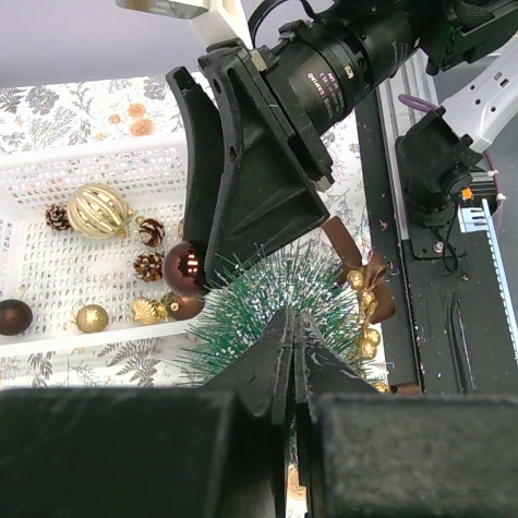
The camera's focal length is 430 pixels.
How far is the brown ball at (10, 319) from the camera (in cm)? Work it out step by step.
Real size ≈ 4.6 cm
Opposite edges: (10, 299), (10, 335)
Size in the image = 335 - 299 = 36 px
Distance = focal length × real size / size in the image = 430 × 4.6 / 36 = 54.9 cm
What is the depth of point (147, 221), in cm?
57.9
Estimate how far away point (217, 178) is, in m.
0.281
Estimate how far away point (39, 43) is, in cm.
69.7
